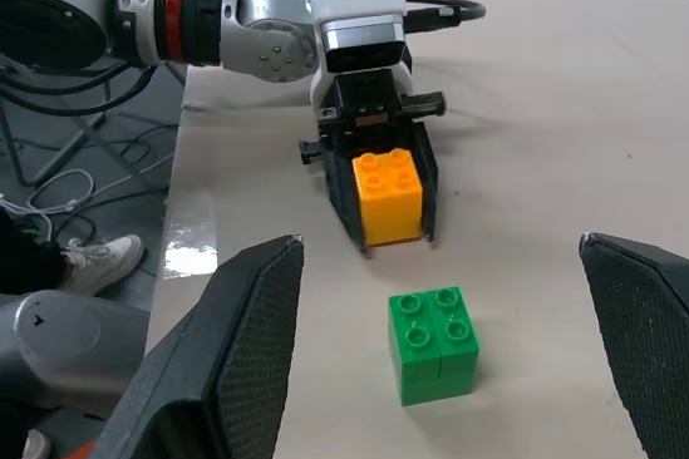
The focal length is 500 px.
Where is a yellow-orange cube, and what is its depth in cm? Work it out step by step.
Pixel: (389, 183)
Edge pixels: (383, 154), (398, 239)
Span in the image = sqrt((398 - 383)**2 + (239 - 154)**2) = 86 px
True span ~ 4.6 cm
Distance = focal length * true span / span in the image = 500 * 4.6 / 86 = 26.7 cm
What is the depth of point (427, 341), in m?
0.19
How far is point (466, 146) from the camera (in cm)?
33.6
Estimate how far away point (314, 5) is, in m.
0.28
